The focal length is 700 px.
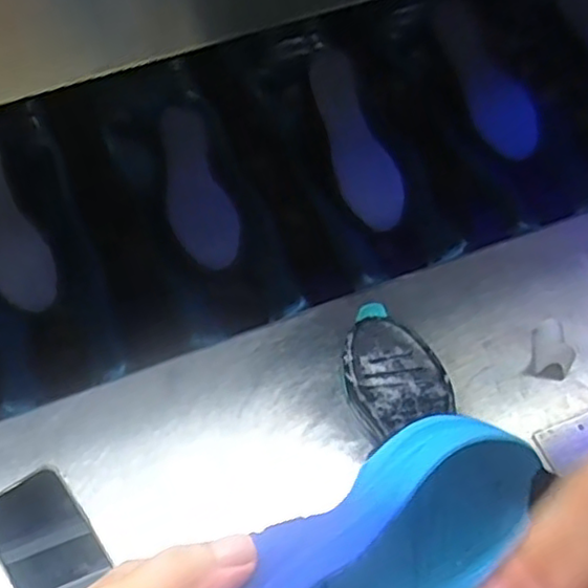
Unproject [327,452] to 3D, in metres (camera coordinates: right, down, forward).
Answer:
(0.028, 0.131, 0.567)

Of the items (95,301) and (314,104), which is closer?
(95,301)

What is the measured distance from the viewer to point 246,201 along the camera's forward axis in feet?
2.475

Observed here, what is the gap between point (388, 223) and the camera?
79.7 cm

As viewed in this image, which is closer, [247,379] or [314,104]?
[247,379]

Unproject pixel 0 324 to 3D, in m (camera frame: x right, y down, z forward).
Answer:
(-0.294, 0.031, 0.681)

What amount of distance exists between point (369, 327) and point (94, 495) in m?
0.279

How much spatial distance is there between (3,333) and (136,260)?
160 millimetres

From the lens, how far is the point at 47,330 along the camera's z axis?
2.257ft

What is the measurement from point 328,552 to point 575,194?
715 mm

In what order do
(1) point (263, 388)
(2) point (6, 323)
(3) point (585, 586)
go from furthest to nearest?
(2) point (6, 323), (1) point (263, 388), (3) point (585, 586)

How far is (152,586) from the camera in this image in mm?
197

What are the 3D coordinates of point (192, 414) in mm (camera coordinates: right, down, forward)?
(-89, 105, 594)

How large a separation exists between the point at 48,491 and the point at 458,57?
68.3 centimetres

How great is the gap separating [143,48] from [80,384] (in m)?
0.380

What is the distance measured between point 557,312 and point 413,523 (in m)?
0.435

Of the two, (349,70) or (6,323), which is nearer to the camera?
(6,323)

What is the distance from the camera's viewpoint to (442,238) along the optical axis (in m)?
0.794

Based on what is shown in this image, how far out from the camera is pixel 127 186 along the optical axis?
799 millimetres

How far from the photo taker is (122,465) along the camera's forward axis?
565mm

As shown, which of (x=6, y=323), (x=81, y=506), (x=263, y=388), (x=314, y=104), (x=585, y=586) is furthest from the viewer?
(x=314, y=104)

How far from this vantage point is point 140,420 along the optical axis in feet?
1.923

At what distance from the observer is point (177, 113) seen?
781 mm
